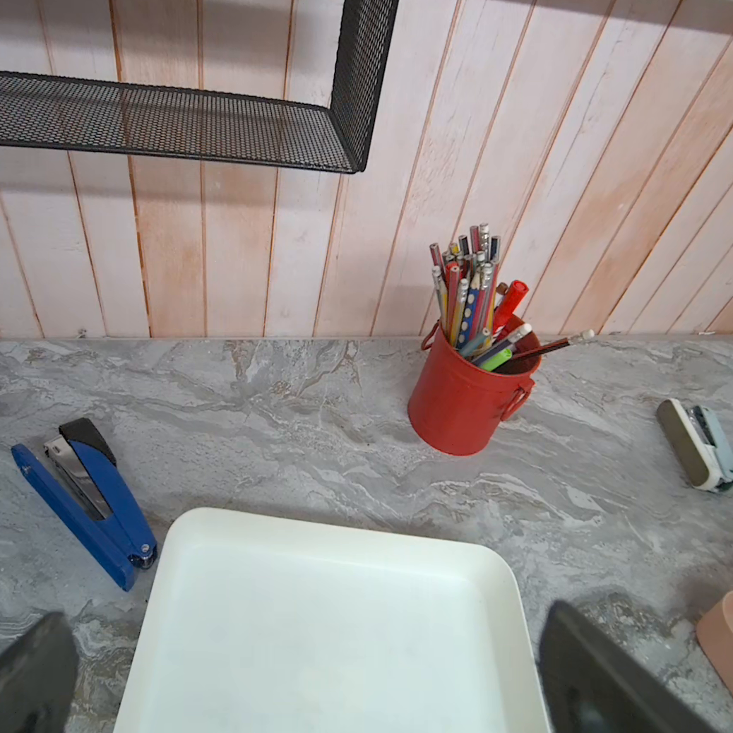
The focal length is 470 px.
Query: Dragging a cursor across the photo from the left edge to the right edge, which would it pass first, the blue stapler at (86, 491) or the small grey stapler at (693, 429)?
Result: the blue stapler
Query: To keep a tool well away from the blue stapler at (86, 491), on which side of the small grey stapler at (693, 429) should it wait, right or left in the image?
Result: right
